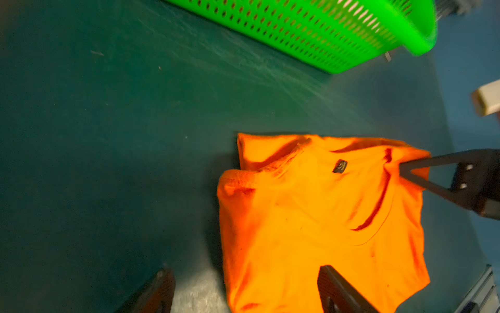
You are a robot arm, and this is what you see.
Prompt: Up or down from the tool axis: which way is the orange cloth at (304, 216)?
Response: down

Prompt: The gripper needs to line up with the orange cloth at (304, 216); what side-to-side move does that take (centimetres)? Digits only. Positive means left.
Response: -5.7

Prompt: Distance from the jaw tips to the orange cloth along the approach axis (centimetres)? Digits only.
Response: 7.0

